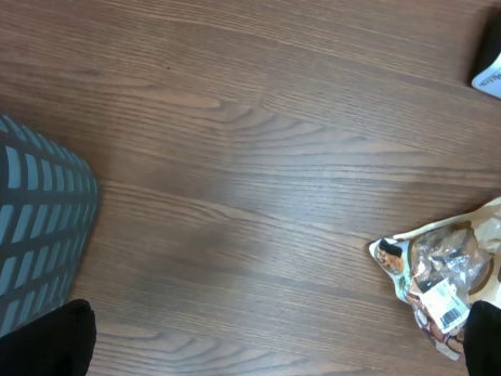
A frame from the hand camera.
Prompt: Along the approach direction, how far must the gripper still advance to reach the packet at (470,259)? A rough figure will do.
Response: ~27cm

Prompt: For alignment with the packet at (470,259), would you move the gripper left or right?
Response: Right

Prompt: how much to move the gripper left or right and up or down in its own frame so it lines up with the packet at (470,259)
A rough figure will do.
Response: Right: 23cm, down: 18cm

